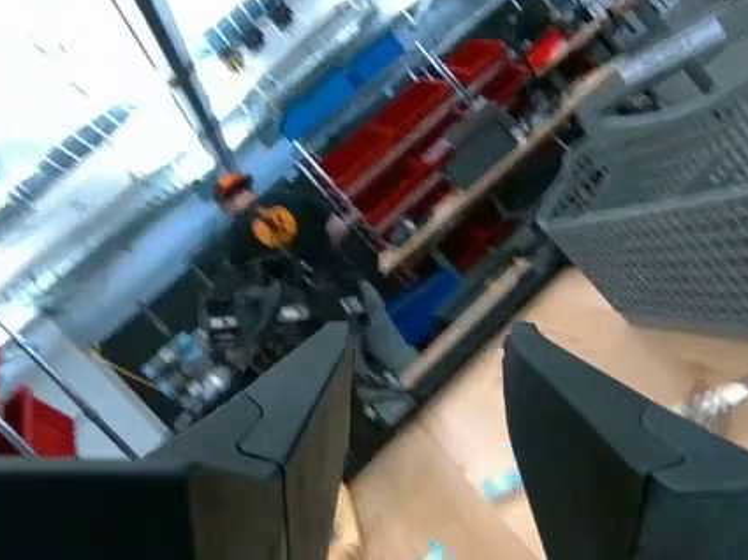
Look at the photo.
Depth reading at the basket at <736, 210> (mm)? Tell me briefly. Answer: In camera coordinates, the basket at <736, 210> has a depth of 311 mm.
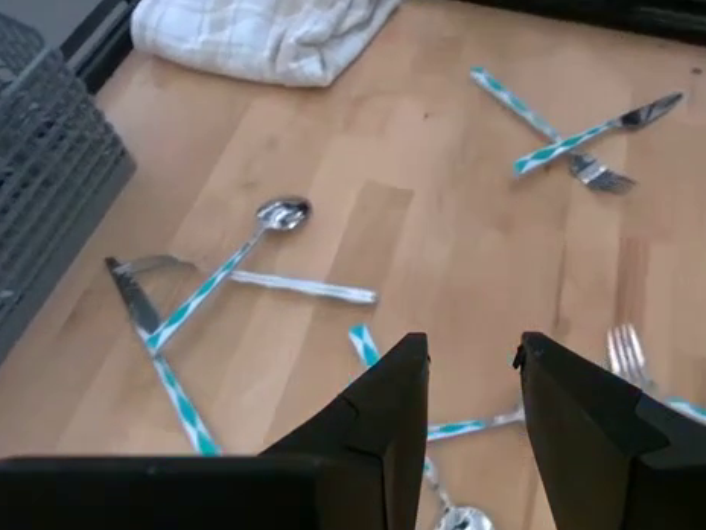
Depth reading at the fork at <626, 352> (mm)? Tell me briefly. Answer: In camera coordinates, the fork at <626, 352> has a depth of 383 mm.
